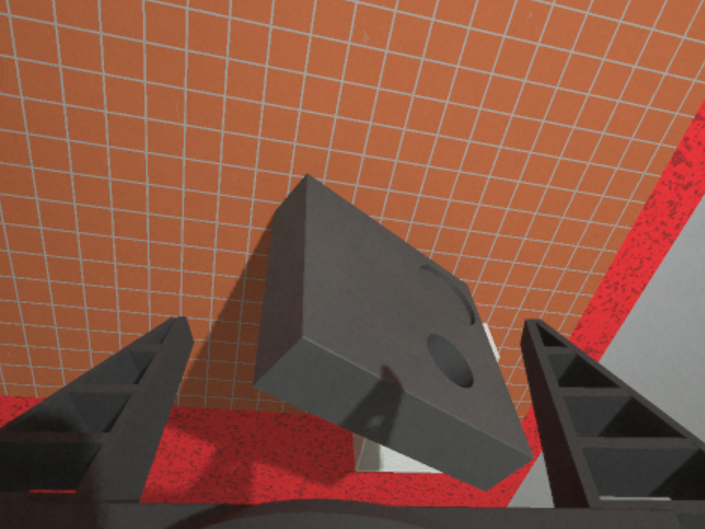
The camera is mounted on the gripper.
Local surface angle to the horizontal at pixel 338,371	0°
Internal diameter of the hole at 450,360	2.9cm
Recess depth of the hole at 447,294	0.3cm
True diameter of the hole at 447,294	4.3cm
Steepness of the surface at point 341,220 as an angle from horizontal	90°
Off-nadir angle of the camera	36°
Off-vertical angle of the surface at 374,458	0°
